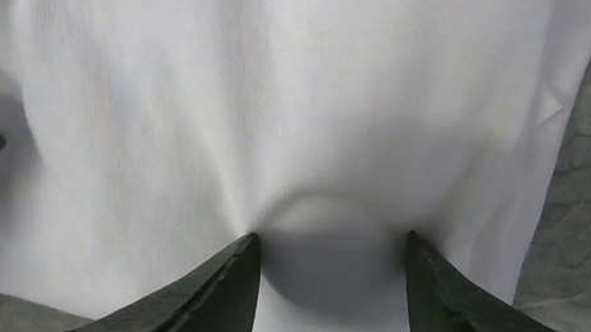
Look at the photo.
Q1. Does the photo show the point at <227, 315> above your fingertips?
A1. No.

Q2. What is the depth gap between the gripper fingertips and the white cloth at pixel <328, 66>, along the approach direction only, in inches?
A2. Something like 0.7 in.

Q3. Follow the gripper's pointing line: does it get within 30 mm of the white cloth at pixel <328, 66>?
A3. No

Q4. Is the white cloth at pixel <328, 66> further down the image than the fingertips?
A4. No.

